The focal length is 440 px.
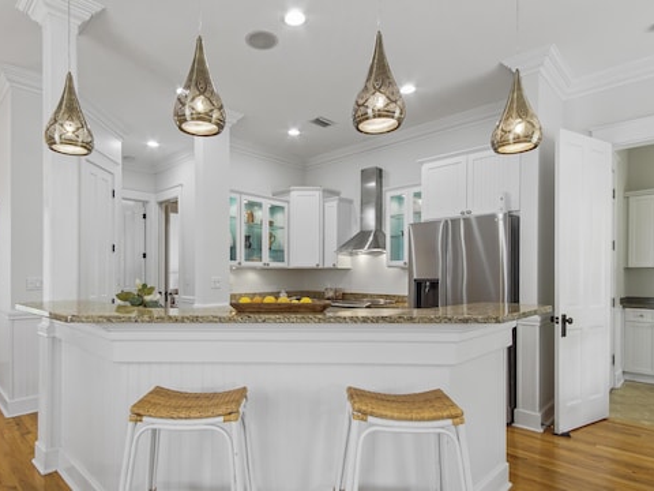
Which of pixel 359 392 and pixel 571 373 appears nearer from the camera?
pixel 359 392

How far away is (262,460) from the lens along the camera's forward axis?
2.05 metres

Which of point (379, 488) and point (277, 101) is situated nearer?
point (379, 488)

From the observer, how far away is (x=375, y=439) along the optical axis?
2078mm

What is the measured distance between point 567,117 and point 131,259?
5707 millimetres

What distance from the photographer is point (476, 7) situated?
2968 mm

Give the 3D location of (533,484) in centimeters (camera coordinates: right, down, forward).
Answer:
(119, 139, 265)

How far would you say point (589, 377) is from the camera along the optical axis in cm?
372

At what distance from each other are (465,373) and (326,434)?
0.74 metres

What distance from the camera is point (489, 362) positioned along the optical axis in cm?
238

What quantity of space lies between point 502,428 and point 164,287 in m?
5.29

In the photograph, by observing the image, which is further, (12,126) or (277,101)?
(277,101)

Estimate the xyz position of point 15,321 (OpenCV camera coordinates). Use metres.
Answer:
(-2.66, 0.65, 3.50)

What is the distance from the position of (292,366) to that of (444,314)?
2.43 ft

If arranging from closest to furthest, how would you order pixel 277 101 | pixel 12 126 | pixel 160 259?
1. pixel 12 126
2. pixel 277 101
3. pixel 160 259

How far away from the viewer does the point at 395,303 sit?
219 inches

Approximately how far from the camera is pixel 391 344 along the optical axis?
205cm

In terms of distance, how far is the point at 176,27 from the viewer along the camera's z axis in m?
3.00

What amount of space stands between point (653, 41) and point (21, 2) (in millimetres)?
4433

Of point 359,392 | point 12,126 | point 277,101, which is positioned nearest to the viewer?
point 359,392

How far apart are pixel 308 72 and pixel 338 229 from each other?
2514 mm

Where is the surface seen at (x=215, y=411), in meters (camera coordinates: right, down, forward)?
(-0.44, 0.65, 1.67)

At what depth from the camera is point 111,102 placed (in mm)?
4218
